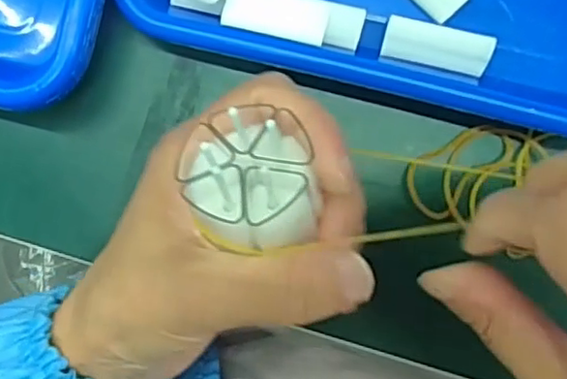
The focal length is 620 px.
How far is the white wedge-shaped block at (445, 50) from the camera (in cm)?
27.4
